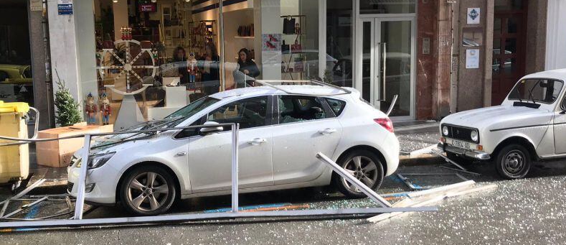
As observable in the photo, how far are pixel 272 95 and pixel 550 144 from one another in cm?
439

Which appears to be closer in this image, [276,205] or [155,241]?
[155,241]

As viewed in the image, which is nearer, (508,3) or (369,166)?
(369,166)

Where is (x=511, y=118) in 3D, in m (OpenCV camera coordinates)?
(3.36, -0.06, 10.14)

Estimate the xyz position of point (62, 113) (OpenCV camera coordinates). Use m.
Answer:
(-4.25, -0.17, 12.87)

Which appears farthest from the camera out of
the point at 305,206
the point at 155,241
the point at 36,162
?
the point at 36,162

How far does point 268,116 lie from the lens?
342 inches

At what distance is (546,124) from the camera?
10192 millimetres

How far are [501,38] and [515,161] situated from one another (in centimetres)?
703

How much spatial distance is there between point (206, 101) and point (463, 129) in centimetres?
400

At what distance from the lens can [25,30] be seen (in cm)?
1394

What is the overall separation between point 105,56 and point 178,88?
170 cm

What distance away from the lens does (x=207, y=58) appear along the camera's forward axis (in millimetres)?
14860

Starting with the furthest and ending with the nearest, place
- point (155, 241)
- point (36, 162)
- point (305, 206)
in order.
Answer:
point (36, 162), point (305, 206), point (155, 241)

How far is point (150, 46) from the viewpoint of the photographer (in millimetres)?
14462

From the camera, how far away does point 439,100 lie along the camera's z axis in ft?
51.7

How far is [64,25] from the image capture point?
1345cm

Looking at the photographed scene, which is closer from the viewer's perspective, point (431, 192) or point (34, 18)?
point (431, 192)

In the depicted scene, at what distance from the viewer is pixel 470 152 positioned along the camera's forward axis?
1020 centimetres

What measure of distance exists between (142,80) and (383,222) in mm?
8261

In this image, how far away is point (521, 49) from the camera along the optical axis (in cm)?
1668

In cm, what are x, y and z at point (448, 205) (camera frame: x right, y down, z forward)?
(207, 103, 856)

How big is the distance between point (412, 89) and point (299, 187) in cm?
751
